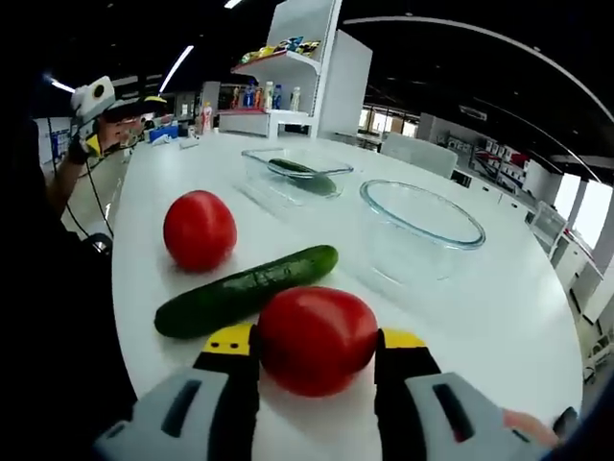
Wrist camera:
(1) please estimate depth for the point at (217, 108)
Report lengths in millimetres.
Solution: roughly 5778 mm
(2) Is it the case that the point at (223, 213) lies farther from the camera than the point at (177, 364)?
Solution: yes
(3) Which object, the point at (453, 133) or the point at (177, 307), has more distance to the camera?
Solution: the point at (453, 133)
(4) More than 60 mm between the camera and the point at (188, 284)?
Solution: yes
